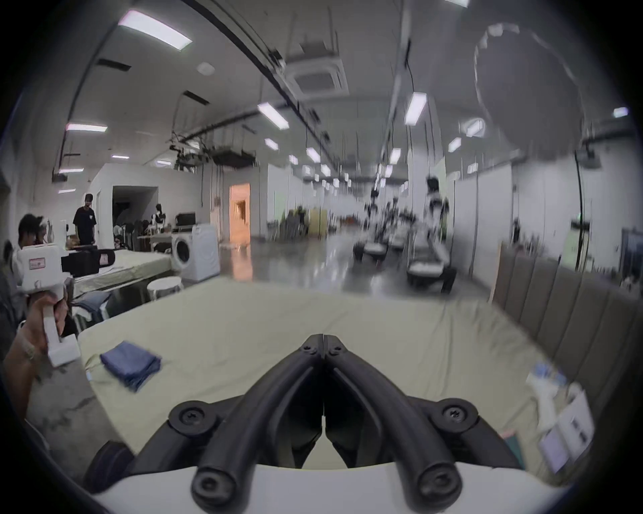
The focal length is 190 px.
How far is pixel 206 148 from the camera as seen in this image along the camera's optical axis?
5.92 metres

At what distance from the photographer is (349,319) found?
84.1 centimetres

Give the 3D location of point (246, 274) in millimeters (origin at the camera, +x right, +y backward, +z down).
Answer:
(-1305, -3151, 308)

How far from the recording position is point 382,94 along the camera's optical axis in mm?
4593

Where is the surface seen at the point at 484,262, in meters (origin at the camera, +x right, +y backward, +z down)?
(2.650, -2.372, 0.081)

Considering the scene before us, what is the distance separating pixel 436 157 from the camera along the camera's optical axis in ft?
16.15

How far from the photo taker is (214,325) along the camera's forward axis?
2.324ft

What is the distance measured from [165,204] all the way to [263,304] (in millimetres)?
7291

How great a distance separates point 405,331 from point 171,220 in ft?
26.07

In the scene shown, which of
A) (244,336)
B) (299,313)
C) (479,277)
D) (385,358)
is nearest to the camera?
(385,358)

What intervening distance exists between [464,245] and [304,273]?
10.443 feet

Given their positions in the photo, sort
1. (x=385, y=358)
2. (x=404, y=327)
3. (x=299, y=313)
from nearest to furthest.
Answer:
1. (x=385, y=358)
2. (x=404, y=327)
3. (x=299, y=313)

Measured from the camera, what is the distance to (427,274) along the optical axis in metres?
2.29

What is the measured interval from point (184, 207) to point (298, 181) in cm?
506.3

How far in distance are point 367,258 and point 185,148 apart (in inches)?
293.69

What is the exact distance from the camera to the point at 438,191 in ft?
7.37

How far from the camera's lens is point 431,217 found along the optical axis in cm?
225.4

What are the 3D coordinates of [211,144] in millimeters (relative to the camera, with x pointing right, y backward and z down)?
(-4570, -6160, -4674)

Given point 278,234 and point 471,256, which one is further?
point 278,234

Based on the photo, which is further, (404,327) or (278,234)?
(278,234)

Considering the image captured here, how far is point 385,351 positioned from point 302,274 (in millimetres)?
2718

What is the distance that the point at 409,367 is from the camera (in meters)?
0.50

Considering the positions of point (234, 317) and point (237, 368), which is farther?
point (234, 317)
